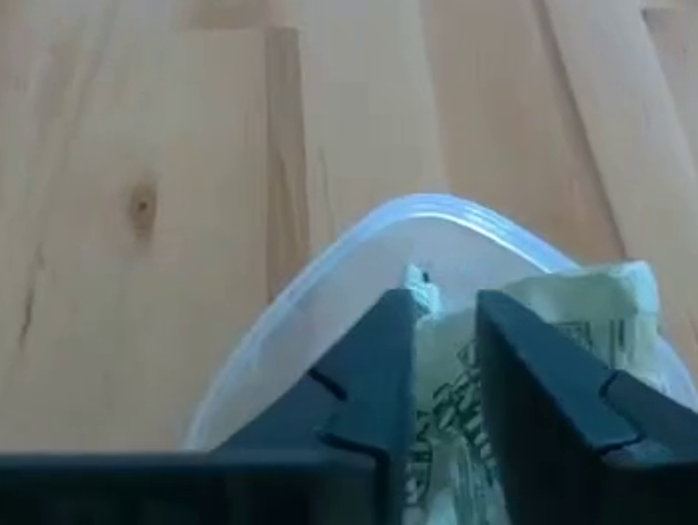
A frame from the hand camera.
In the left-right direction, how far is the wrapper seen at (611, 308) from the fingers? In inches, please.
right by 1.2 inches
